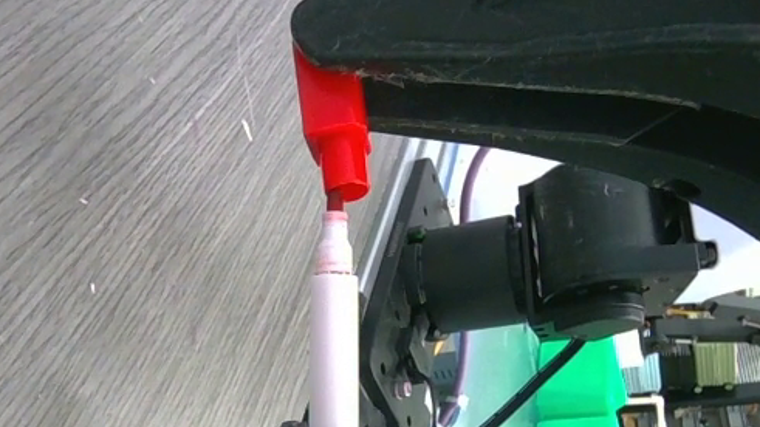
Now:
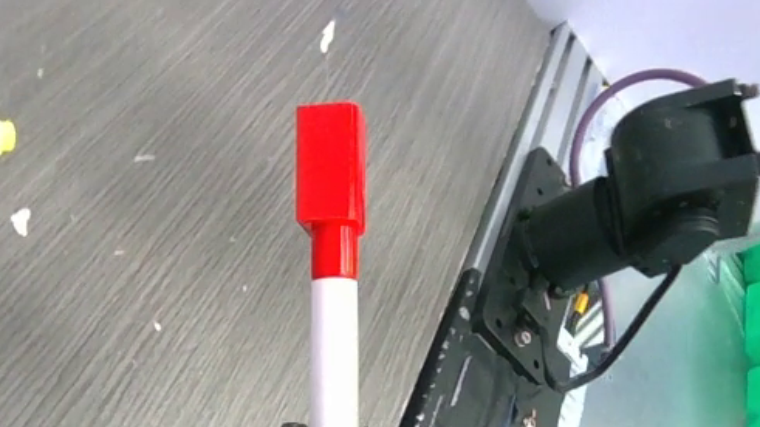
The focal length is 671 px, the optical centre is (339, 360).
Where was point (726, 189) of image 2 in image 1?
[661, 278]
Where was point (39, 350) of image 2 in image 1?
out of view
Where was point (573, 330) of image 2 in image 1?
[436, 377]
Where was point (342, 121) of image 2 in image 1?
moved
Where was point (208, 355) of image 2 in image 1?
[19, 401]
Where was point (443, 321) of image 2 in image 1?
hidden
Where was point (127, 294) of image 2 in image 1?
out of view
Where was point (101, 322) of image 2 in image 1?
out of view
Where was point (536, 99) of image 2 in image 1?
hidden
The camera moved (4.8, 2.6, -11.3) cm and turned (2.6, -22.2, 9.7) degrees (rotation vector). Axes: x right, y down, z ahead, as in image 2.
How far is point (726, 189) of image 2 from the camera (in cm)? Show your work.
Same point in image 1: (661, 278)
Lens distortion: small
Without the rotation = (661, 278) rotated by (-2.6, 22.2, -9.7) degrees = (1048, 190)
Disparity in x = 1048 - 726 = 322 px
Pixels from centre = 1048 - 339 = 709 px
Depth = (focal length * move right - pixels from centre * move ahead) / disparity = (671 * 4.8 - 709 * (-11.3)) / 322 = (3220.8 - (-8011.7)) / 322 = 11232.5 / 322 = 34.9 cm
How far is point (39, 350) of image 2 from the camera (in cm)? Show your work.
Same point in image 1: out of view, so can't triangulate
Depth: about 23.8 cm
